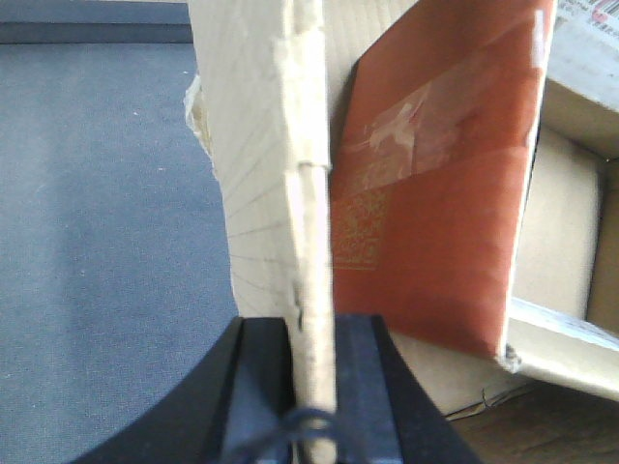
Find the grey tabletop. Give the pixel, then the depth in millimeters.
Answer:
(98, 243), 552 millimeters

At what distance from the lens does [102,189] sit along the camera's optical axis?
1.970 feet

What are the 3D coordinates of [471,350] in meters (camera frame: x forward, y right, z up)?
(0.122, 0.044, -0.035)

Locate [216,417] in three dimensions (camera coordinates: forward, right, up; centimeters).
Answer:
(7.2, -1.2, -3.1)

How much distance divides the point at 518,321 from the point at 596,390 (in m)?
0.034

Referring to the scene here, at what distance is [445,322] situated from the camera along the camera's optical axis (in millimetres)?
130

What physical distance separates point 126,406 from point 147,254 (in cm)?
17.0

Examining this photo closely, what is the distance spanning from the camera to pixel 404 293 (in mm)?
151

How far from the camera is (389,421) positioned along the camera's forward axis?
7.1 cm

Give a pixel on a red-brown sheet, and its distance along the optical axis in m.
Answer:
[435, 214], 0.142 m

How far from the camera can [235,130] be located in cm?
13.2

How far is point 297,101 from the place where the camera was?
82 mm

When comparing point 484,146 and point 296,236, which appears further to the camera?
point 484,146

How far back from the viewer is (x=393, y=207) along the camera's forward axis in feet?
0.542

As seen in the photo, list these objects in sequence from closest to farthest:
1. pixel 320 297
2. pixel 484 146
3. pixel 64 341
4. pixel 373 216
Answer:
1. pixel 320 297
2. pixel 484 146
3. pixel 373 216
4. pixel 64 341

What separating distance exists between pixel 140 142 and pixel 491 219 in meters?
0.621

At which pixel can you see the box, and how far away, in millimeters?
(256, 145), 107 millimeters

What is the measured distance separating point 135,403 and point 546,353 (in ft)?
1.336

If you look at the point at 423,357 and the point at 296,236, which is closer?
the point at 296,236

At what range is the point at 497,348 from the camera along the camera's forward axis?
0.383 ft
